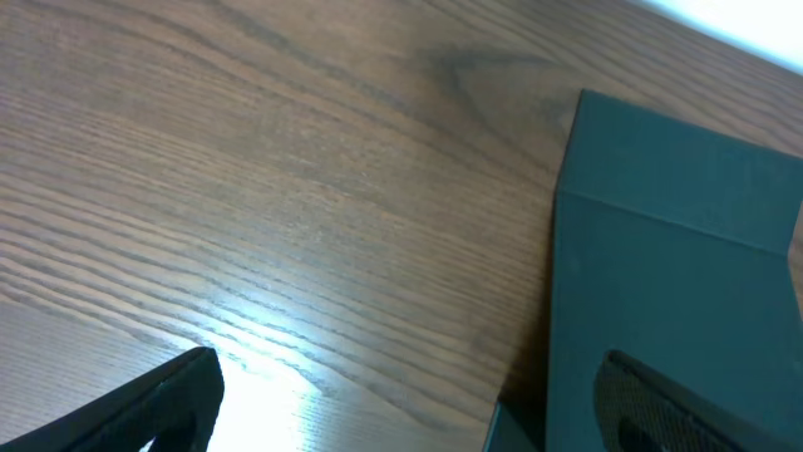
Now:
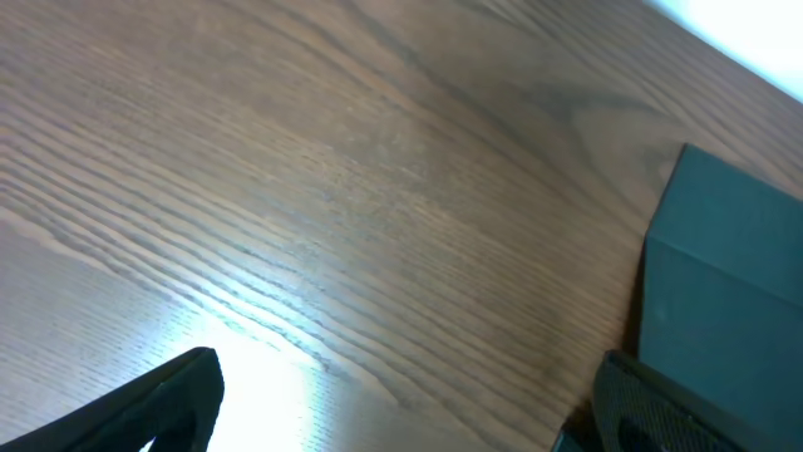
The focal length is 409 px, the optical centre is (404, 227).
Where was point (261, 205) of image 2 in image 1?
[152, 213]
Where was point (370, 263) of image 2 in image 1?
[272, 256]
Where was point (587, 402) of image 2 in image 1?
[521, 367]
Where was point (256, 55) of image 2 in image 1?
[124, 64]
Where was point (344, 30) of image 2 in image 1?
[210, 26]
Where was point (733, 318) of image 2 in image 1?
[655, 260]
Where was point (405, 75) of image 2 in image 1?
[279, 62]
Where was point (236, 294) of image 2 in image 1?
[140, 306]
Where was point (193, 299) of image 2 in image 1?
[97, 317]
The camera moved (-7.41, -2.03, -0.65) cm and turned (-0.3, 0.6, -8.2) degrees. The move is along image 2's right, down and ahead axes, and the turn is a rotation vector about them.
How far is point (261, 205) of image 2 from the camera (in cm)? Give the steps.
In image 1: (152, 213)
Lens distortion: small
With the camera's turn undone = (152, 213) rotated by (0.3, -0.6, 8.2) degrees = (151, 174)
Shift in x = 151 − 261 = -110 px
Pixels from centre = 151 − 404 = -253 px
Depth = (focal length × move right − pixels from centre × move ahead) ÷ shift = (409 × (-7.41) − (-253) × (-0.65)) ÷ (-110) = (-3030.69 − 164.45) ÷ (-110) = -3195.14 ÷ (-110) = 29.0 cm
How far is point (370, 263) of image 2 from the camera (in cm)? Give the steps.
In image 1: (272, 256)
Lens distortion: small
With the camera's turn undone = (272, 256) rotated by (0.3, -0.6, 8.2) degrees = (265, 234)
Shift in x = 265 − 370 = -105 px
Pixels from centre = 265 − 404 = -139 px
Depth = (focal length × move right − pixels from centre × move ahead) ÷ shift = (409 × (-7.41) − (-139) × (-0.65)) ÷ (-105) = (-3030.69 − 90.35) ÷ (-105) = -3121.04 ÷ (-105) = 29.7 cm
